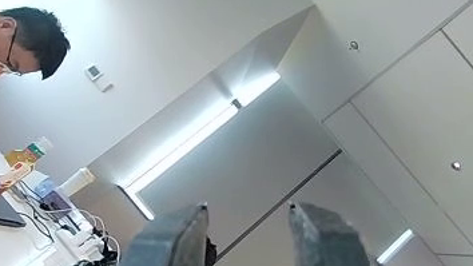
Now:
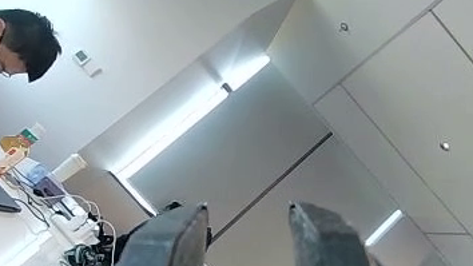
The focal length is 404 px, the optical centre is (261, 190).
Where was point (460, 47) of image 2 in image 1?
[472, 66]
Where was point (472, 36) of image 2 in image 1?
out of view
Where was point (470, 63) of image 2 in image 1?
out of view
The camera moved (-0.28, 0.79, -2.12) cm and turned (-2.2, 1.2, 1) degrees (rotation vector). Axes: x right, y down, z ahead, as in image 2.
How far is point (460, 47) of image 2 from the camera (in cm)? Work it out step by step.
In image 1: (472, 66)
Lens distortion: small
Without the rotation = (472, 66) rotated by (2.2, -1.2, -1) degrees = (462, 47)
Parallax in x = 462 - 460 = 2 px, too small to triangulate
Depth by eye ≈ 203.7 cm
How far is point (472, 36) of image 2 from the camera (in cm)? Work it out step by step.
In image 1: out of view, so can't triangulate
Depth by eye ≈ 194.4 cm
